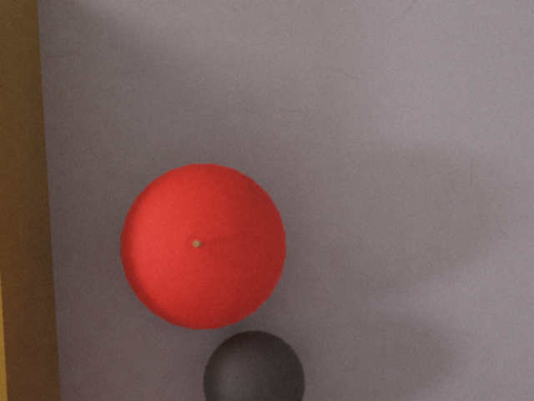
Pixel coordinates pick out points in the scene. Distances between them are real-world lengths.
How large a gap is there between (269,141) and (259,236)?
0.235ft

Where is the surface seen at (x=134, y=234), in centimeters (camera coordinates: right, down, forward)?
(-5.1, 1.3, 31.8)

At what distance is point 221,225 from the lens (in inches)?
12.20

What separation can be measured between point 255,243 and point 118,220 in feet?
0.28

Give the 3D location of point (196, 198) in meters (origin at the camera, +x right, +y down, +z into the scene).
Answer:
(-0.027, -0.001, 0.313)

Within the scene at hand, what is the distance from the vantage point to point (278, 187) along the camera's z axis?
373mm

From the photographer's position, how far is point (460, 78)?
377 millimetres

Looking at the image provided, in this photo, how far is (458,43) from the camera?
1.241 ft

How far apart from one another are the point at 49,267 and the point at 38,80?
84 millimetres

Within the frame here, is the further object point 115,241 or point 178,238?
point 115,241

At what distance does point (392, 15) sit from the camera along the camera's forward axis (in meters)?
0.38

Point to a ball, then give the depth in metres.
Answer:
(254, 370), 0.325 metres

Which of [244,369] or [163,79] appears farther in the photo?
[163,79]

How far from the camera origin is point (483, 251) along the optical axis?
0.37m

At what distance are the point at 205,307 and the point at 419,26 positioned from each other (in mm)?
166

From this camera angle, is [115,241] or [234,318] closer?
[234,318]

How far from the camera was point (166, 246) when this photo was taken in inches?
12.18

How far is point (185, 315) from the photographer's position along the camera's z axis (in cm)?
31.8
